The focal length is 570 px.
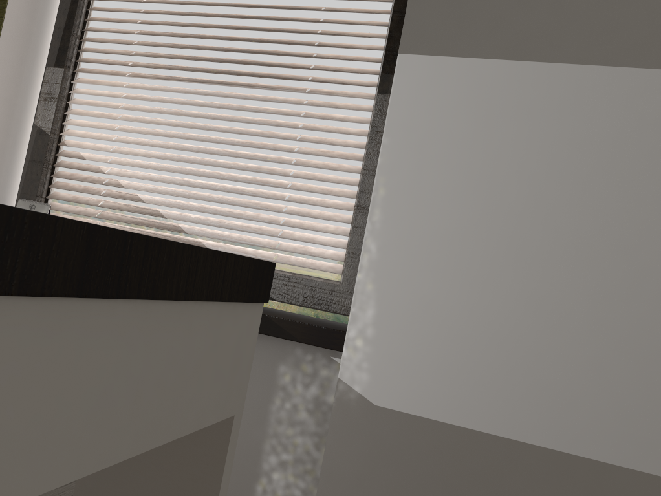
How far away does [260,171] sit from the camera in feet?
5.42

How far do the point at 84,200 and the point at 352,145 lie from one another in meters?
0.88

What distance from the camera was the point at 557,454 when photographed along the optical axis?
1.10 metres

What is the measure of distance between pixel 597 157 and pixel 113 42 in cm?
150

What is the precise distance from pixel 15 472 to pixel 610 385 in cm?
103

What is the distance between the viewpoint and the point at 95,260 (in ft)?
1.35

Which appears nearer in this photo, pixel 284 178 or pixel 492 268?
pixel 492 268

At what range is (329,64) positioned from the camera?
39.8 ft

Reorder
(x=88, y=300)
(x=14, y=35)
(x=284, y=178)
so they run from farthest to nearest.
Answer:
(x=284, y=178)
(x=14, y=35)
(x=88, y=300)

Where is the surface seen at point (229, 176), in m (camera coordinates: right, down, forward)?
(-0.30, -0.21, 1.69)

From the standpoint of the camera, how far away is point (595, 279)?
111 cm

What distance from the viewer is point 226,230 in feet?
36.3

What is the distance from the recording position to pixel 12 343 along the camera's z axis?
36cm

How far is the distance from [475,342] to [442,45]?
2.09 feet

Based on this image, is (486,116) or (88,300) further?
(486,116)

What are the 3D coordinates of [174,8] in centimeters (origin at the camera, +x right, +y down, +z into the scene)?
(-279, -428, 1023)

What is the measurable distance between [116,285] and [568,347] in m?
0.93

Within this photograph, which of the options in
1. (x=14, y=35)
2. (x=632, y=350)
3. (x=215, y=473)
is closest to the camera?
(x=215, y=473)

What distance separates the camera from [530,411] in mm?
1118

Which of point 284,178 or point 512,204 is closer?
point 512,204

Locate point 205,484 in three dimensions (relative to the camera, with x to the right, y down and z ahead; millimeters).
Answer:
(-154, 293, 711)

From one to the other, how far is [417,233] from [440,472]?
1.60 feet

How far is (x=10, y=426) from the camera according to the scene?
0.37 m
